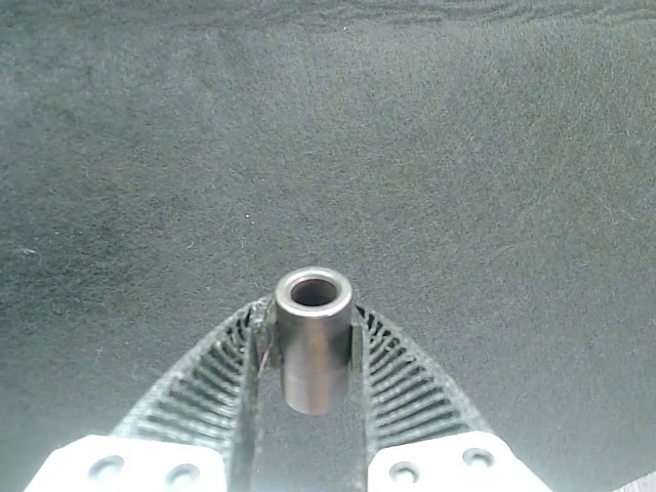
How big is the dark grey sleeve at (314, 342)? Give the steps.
Actual size ≈ 4.2 cm
Opposite edges: (314, 268), (314, 414)
Apparent size = 414 − 268 = 146 px
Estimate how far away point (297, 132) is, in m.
0.251
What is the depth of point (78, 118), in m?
0.215
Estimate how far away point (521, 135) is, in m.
0.302
